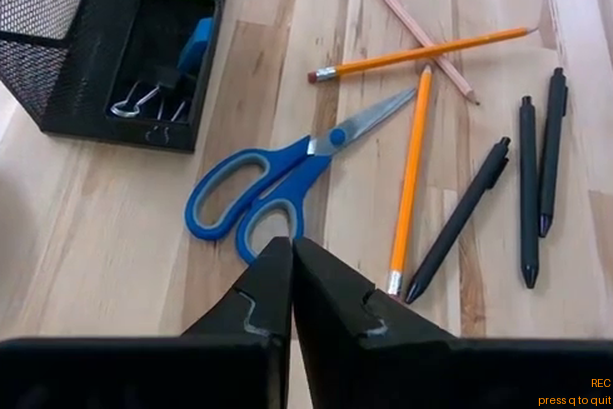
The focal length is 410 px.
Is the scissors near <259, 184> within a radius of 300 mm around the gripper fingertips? Yes.
